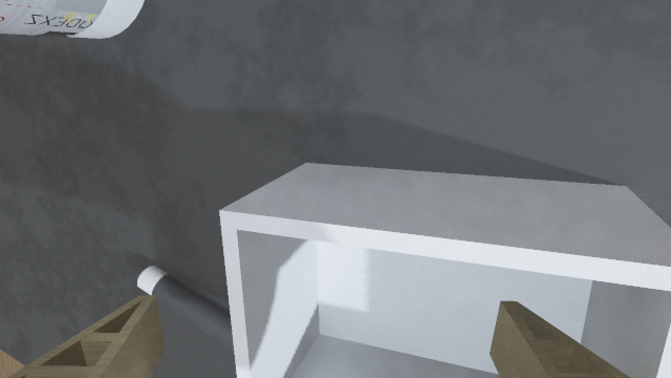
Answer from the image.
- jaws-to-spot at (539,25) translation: 5.5 centimetres right; 6.7 centimetres up; 3.6 centimetres forward.
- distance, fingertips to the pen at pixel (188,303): 9.4 centimetres.
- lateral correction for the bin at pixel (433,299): Right.
